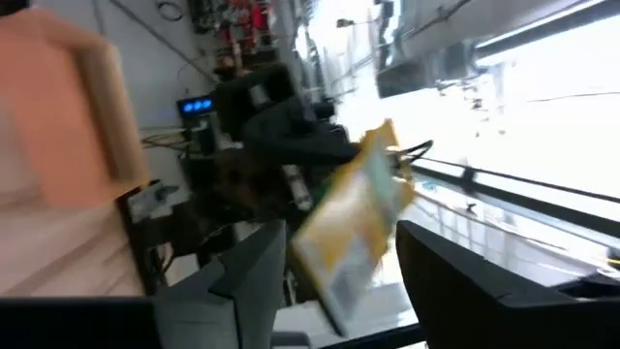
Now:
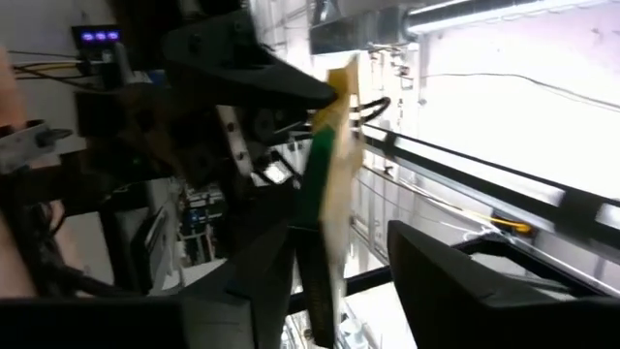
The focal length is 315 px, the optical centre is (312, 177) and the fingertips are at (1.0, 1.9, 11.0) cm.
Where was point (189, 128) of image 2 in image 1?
[263, 179]
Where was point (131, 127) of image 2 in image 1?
[224, 182]
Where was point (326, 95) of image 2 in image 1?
[349, 154]
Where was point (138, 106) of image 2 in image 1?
[228, 166]
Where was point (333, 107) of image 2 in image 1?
[354, 162]
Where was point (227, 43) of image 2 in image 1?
[286, 119]
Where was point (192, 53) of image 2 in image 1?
[262, 129]
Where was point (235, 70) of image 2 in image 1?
[291, 139]
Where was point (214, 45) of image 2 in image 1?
[277, 122]
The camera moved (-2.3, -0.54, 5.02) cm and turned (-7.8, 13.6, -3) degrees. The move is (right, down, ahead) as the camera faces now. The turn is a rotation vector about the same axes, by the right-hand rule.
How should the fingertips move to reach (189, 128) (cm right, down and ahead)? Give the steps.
Match in image 1: (263, 179)
Lens distortion: small
Without the rotation = (263, 179) rotated by (7.8, -13.6, 3) degrees = (182, 129)
Parallax in x = 182 - 189 = -7 px, too small to triangulate
Estimated depth ~ 19.5 cm
Right of the camera = (x - centre x) * depth / focal length = (189 - 312) * 19.5 / 315 = -7.6 cm
Down from the camera = (y - centre y) * depth / focal length = (128 - 177) * 19.5 / 315 = -3.0 cm
From the fingertips = (right, down, depth) - fingertips = (-7.6, -3.0, 19.5) - (1.0, 1.9, 11.0) = (-8.6, -4.9, 8.5) cm
Between the fingers? no
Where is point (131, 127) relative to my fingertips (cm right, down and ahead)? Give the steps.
Match in image 1: (224, 182)
Lens distortion: small
Without the rotation = (224, 182) rotated by (7.8, -13.6, 3) degrees = (136, 130)
Parallax in x = 136 - 131 = 5 px, too small to triangulate
Estimated depth ~ 24.7 cm
Right of the camera ~ -14.4 cm
Down from the camera ~ -4.0 cm
From the fingertips = (right, down, depth) - fingertips = (-14.4, -4.0, 24.7) - (1.0, 1.9, 11.0) = (-15.4, -5.9, 13.7) cm
Between the fingers? no
